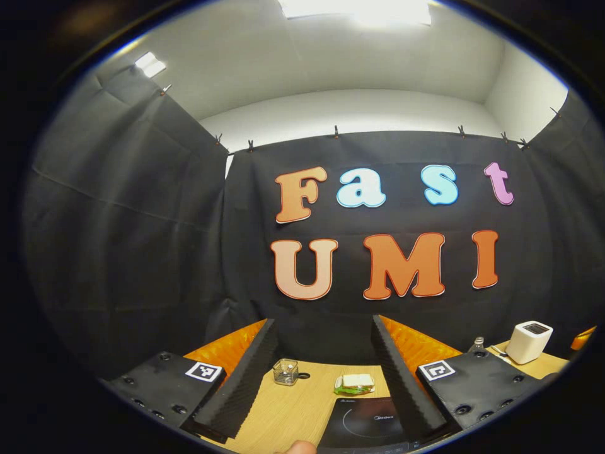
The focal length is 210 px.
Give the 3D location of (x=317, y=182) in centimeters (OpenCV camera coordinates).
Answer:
(6.8, -23.8, 92.8)

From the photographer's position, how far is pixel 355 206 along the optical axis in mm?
842

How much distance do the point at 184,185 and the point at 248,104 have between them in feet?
6.15

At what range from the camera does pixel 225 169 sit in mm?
1085

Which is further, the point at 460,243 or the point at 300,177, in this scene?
the point at 300,177

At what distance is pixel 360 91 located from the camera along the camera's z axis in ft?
5.04

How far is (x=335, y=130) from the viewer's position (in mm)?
974

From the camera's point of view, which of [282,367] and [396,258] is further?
[396,258]

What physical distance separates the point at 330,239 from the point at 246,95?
213.6 centimetres

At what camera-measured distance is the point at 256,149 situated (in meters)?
1.11

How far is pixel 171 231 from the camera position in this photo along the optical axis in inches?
26.31

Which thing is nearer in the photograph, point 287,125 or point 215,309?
point 215,309

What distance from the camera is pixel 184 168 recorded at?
761 mm

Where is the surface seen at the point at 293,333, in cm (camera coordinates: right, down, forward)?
(-5.3, 57.0, 83.5)

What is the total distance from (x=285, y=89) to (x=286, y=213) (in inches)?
71.29

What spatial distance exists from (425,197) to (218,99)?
7.933 ft

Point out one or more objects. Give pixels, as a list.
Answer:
- sandwich [355,382]
- glass jar [285,371]
- cooktop [367,425]
- toaster [528,341]

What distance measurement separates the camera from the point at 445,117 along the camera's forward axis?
1.23m
